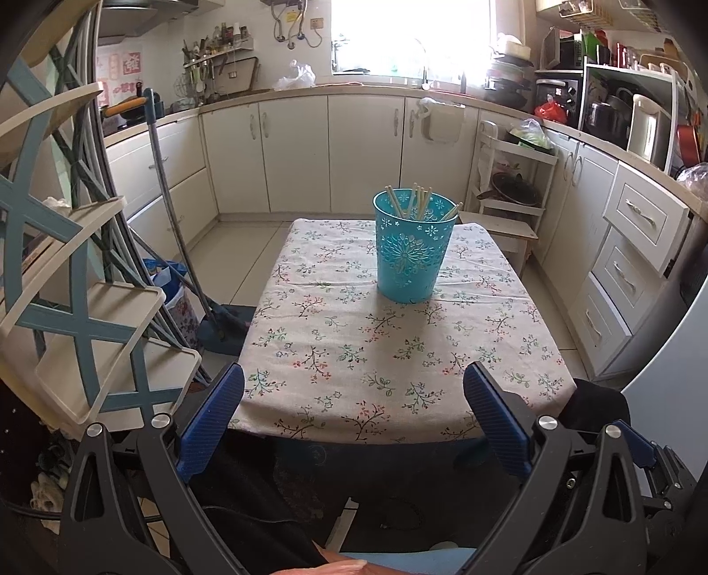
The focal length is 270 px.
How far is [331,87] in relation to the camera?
3.458 ft

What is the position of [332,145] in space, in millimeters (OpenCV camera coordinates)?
(-99, -725, 1258)

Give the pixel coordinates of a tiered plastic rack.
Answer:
(88, 310)

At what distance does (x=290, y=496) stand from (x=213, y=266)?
1128 millimetres

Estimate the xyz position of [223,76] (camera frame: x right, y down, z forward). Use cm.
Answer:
(-88.0, -143.8, 128.1)

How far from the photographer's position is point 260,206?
1532mm

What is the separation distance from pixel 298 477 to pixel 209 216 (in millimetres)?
1503

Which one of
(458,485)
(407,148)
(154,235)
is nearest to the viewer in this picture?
(458,485)

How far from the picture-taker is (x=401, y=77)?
4.554ft

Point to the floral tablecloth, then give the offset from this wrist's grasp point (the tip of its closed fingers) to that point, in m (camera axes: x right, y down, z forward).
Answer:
(354, 345), offset (0.003, 0.048, 0.255)

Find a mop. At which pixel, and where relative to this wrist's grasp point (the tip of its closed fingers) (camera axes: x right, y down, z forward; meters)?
(176, 221), offset (-0.425, -0.195, 0.418)

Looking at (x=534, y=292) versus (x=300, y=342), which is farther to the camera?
(x=534, y=292)

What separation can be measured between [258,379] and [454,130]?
1245 mm

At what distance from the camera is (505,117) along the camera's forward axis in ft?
3.31

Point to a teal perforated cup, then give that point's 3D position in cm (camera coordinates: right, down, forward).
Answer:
[414,248], at (8.7, -5.6, 37.6)

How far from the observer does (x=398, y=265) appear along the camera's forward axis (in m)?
0.41

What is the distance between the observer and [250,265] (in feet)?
4.19

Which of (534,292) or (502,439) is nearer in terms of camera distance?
(502,439)

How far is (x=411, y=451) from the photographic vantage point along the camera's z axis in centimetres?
62.6

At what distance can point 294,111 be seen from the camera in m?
1.15

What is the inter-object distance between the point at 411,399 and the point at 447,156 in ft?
4.18
